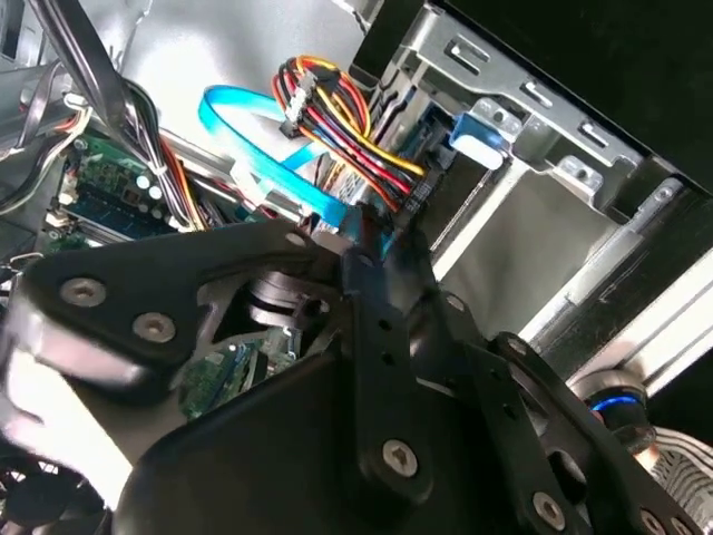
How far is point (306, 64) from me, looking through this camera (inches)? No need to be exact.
6in
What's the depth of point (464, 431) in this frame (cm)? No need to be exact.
8cm
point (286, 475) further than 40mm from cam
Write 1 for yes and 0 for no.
1
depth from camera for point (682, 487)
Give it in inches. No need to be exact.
26in
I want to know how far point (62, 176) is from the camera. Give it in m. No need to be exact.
0.28m
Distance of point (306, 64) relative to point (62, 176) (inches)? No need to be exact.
9in
